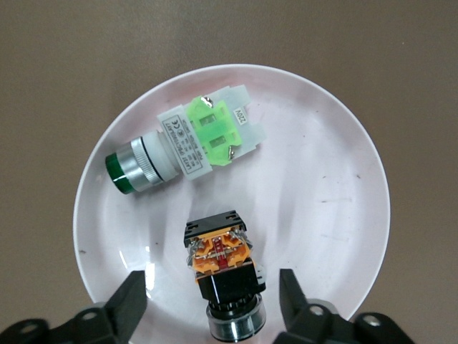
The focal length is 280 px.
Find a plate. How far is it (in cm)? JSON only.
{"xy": [308, 193], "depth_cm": 17.9}
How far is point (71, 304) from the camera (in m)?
0.173
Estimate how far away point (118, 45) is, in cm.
15.6
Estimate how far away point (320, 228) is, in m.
0.185
